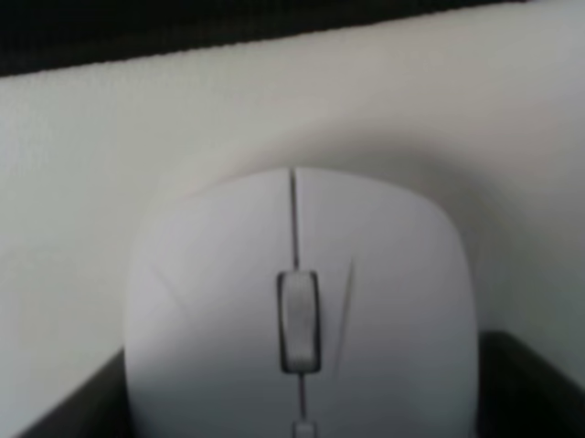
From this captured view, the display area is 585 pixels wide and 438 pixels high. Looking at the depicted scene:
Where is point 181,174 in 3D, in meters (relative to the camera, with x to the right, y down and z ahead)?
(-0.021, -0.008, 0.105)

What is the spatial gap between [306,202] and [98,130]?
0.137 ft

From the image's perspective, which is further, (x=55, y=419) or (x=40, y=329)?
(x=40, y=329)

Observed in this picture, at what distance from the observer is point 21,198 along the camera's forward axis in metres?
0.107

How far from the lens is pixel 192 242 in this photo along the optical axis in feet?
0.292

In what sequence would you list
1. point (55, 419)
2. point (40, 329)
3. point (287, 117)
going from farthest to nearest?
point (40, 329), point (287, 117), point (55, 419)

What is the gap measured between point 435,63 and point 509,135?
20 millimetres

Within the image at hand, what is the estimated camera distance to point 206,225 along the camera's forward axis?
0.089 m

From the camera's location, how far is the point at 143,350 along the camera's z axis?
0.090m

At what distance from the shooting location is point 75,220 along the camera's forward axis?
0.359ft

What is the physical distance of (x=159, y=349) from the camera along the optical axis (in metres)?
0.089

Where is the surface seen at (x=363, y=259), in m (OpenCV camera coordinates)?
(0.011, 0.007, 0.088)

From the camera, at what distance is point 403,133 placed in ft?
0.333

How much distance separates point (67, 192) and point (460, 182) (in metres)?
0.075

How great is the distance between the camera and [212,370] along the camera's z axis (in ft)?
0.287

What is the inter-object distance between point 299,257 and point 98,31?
50 mm

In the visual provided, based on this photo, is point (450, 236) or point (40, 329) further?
point (40, 329)
